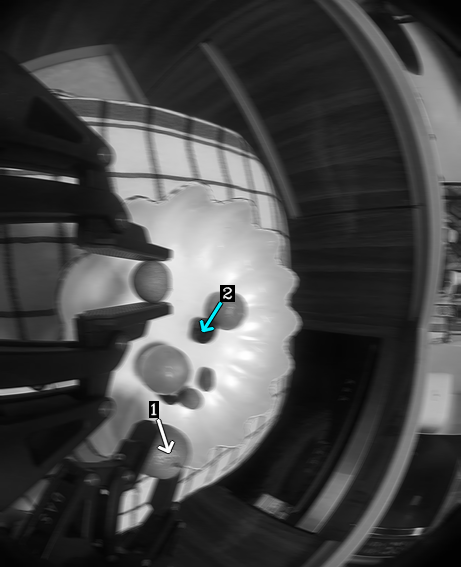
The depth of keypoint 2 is 225 millimeters.
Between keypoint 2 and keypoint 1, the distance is 133 millimeters.
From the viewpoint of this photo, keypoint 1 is 107 millimeters away.
